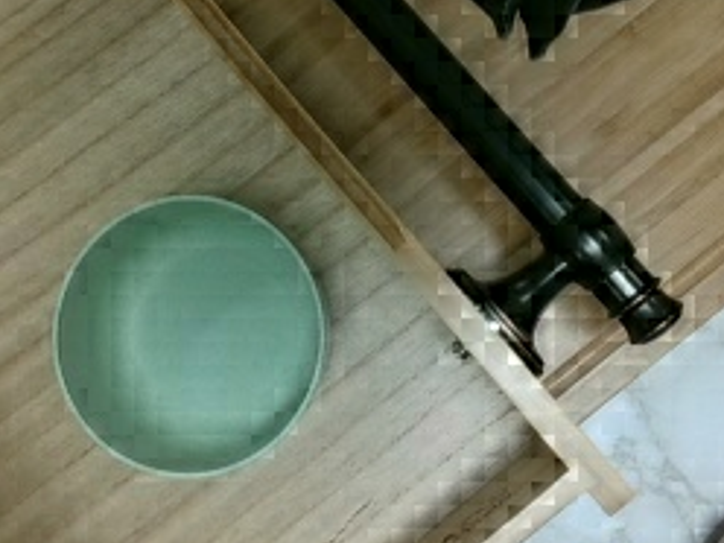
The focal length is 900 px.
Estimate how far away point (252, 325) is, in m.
0.40
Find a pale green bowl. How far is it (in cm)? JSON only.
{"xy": [191, 337], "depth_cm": 40.4}
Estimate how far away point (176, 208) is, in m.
0.37
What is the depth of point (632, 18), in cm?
42.2
